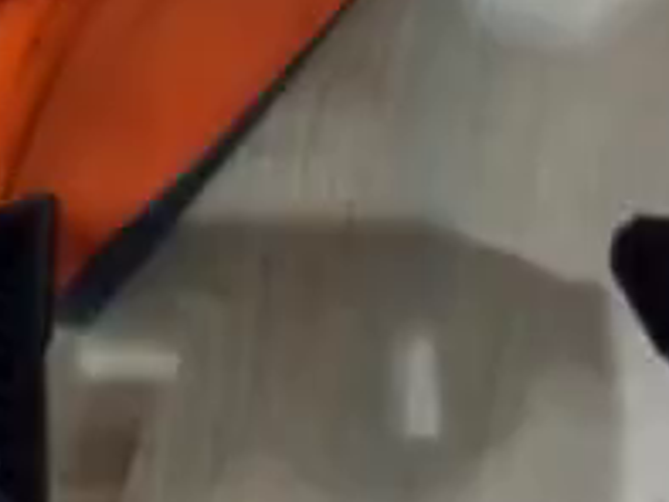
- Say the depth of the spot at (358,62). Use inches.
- 14.3 in
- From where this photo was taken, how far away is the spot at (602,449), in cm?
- 36.3 cm
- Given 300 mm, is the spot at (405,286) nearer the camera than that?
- No
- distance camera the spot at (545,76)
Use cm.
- 36.9 cm
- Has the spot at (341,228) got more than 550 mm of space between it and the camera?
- No
